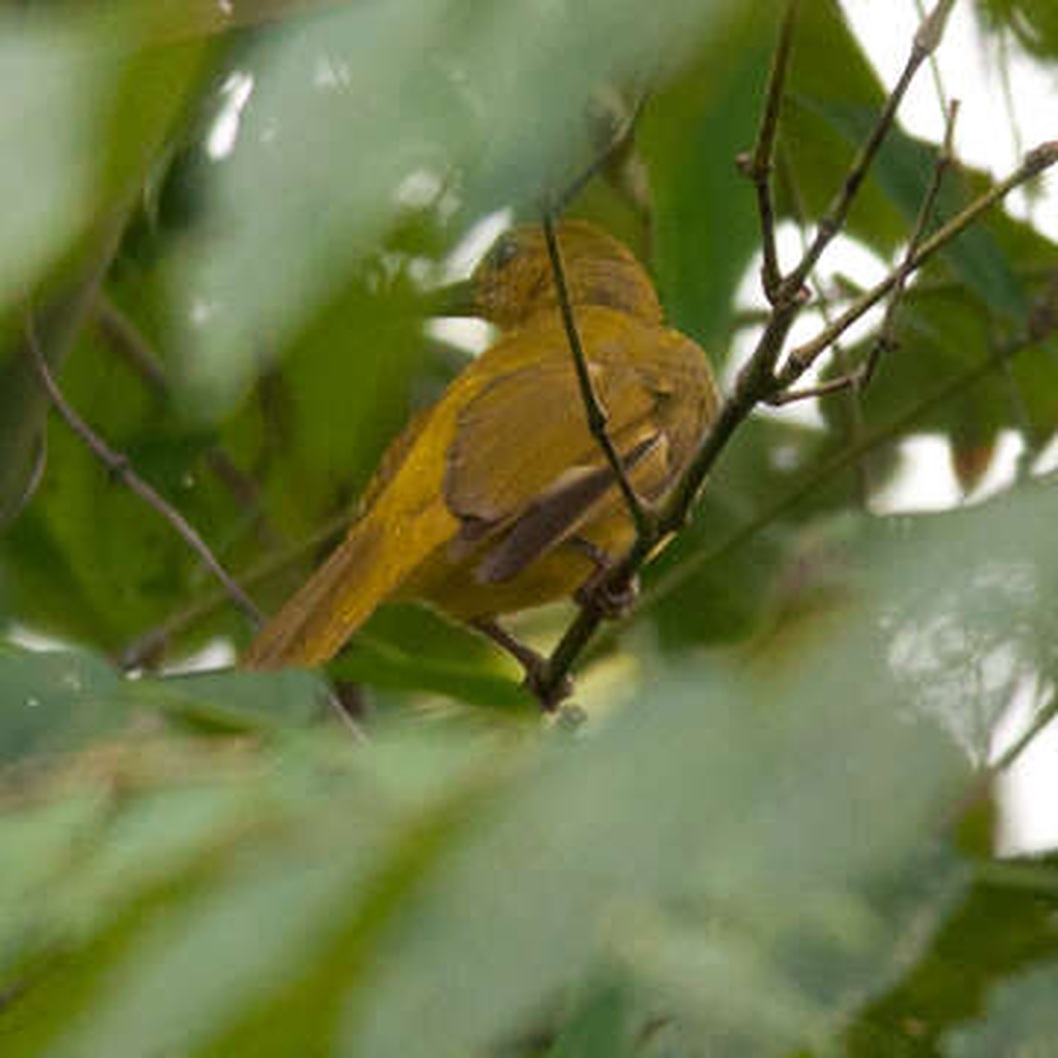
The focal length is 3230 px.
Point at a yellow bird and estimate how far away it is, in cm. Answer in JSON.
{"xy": [512, 456], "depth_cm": 94.7}
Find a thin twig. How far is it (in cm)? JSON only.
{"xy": [897, 430], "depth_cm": 96.2}
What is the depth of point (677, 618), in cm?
96.7
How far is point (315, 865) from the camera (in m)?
0.502
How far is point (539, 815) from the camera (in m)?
0.503
